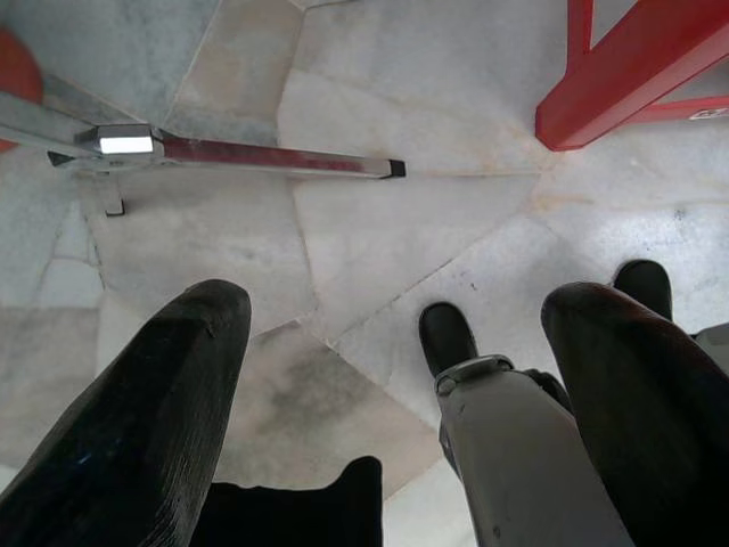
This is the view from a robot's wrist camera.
Q1. At what distance from the camera does the marble floor near x=376, y=204 appear in cm? A rough figure will do. Write numbers in words. If something is missing from the image, reply NOT_FOUND.
A1. sixty-four centimetres

Q2. Find a red stool leg and give the pixel. If something is missing from the image, reply NOT_FOUND.
A2. x=638, y=64

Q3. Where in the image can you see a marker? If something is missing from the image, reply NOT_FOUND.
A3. NOT_FOUND

